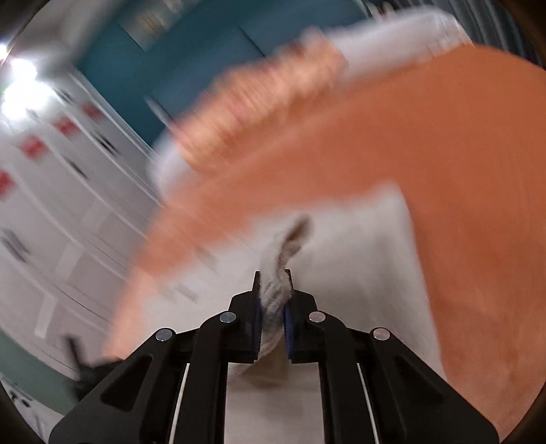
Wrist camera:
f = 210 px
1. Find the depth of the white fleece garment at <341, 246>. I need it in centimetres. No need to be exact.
About 22 centimetres.
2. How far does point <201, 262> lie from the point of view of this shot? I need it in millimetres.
I'd say 405 millimetres.
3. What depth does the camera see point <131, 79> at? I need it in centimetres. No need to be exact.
131 centimetres from the camera.
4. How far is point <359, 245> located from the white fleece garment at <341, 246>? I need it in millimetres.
That's roughly 23 millimetres.
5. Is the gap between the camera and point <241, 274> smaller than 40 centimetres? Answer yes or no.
Yes
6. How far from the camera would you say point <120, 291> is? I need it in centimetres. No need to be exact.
105 centimetres from the camera.
